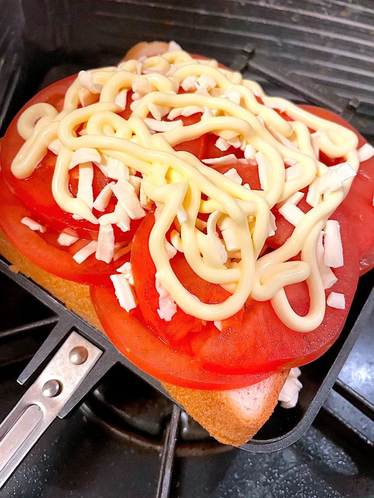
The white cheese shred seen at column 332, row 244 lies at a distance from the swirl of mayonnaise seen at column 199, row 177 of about 0.056 meters.
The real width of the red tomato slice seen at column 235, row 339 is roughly 0.082 meters.
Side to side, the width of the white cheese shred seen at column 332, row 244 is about 0.006 meters.
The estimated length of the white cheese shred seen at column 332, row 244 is 0.017 meters.
